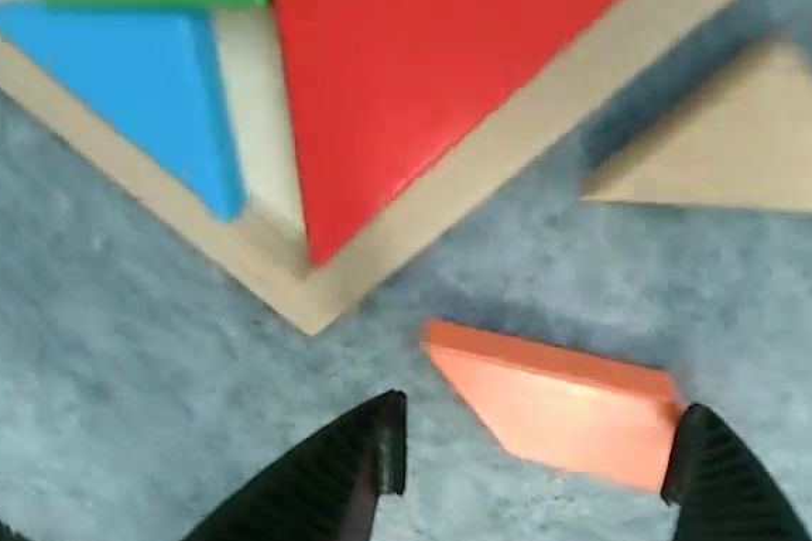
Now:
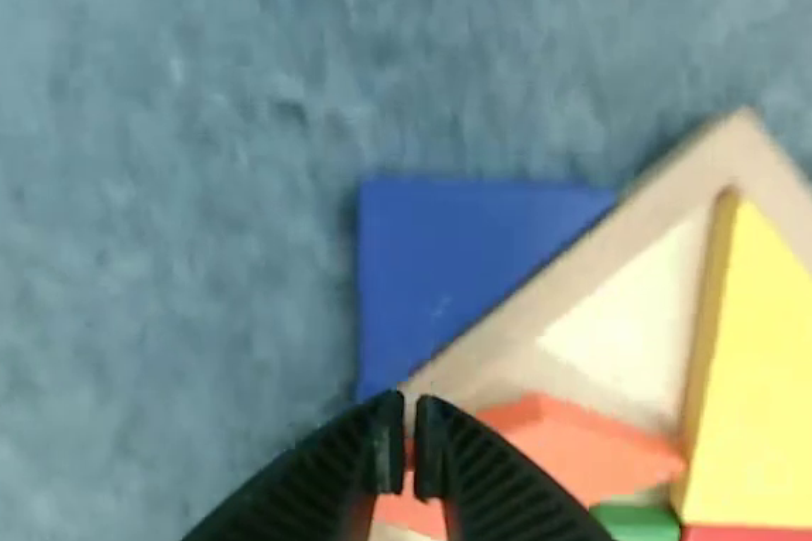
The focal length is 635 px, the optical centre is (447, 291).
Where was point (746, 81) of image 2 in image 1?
out of view
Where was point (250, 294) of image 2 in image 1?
out of view
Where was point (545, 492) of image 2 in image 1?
on the gripper
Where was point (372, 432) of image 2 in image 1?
on the gripper
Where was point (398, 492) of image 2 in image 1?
on the gripper
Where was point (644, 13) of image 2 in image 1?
out of view
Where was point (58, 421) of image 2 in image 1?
out of view
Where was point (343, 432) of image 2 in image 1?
on the gripper
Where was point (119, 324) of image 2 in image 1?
out of view
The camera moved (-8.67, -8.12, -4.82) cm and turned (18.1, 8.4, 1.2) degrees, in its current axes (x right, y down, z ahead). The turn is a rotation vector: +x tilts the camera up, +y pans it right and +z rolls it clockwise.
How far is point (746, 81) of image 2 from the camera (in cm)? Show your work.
Match in image 1: out of view, so can't triangulate
Depth ≈ 11.5 cm
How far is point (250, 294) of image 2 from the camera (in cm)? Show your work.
Match in image 1: out of view, so can't triangulate
Depth ≈ 12.8 cm
